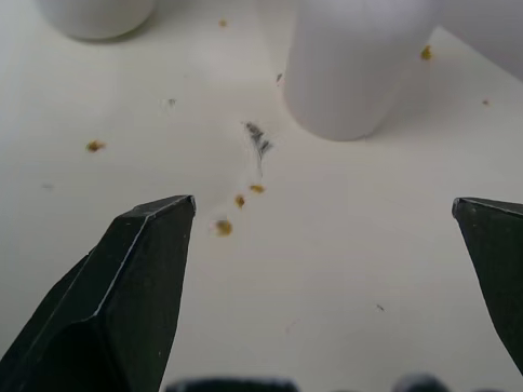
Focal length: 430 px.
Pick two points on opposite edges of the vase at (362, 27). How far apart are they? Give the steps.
Actual span ≈ 7.2 cm
Endpoints: (297, 15), (425, 40)
Apparent span = √((425 - 297)² + (40 - 15)²) = 130 px
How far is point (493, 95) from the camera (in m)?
0.358
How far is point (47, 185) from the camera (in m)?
0.246
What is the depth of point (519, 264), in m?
0.079
